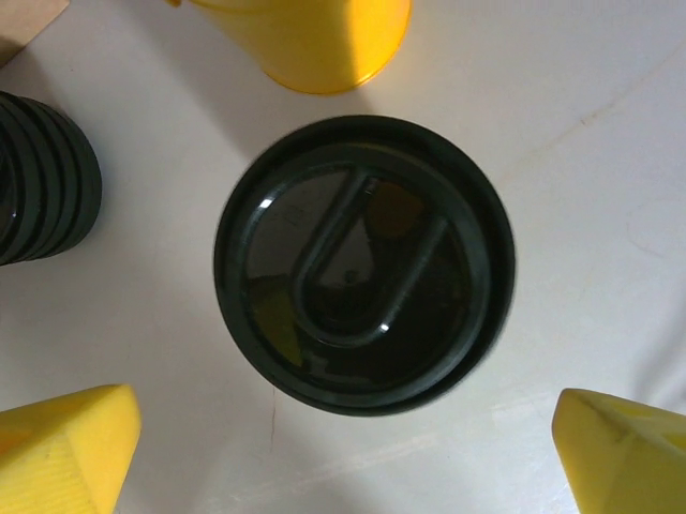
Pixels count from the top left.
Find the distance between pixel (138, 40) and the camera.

238 mm.

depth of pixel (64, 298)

268 mm.

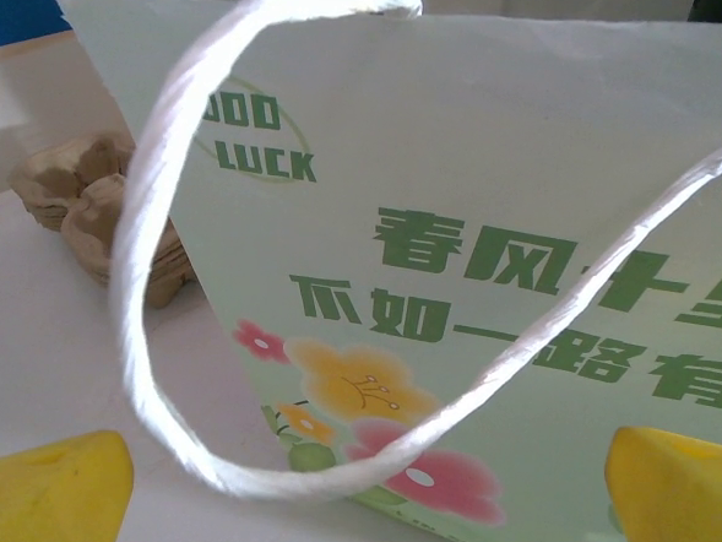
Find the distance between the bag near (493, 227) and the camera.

110 mm.

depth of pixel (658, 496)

78 mm.

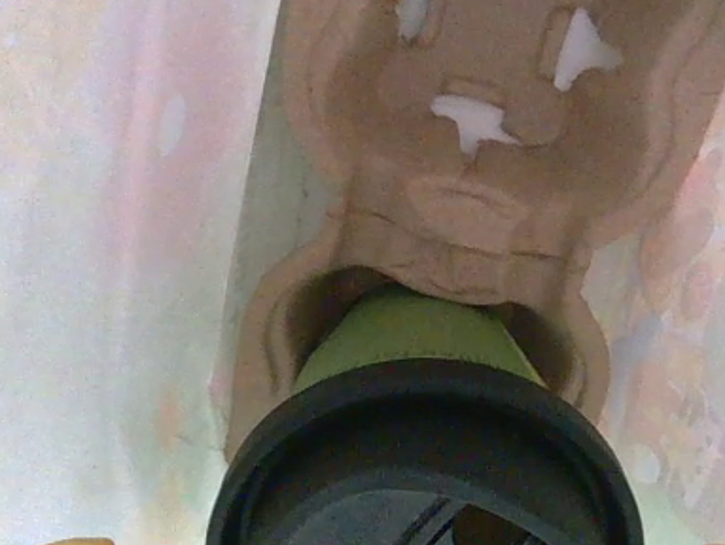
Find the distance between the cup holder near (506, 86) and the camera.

219 mm.

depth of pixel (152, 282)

253 mm.

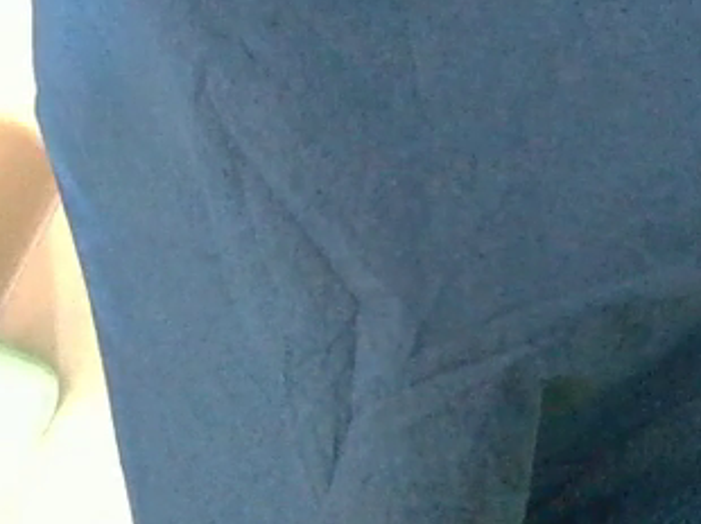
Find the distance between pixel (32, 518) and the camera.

670 mm.

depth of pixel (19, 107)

819 mm.

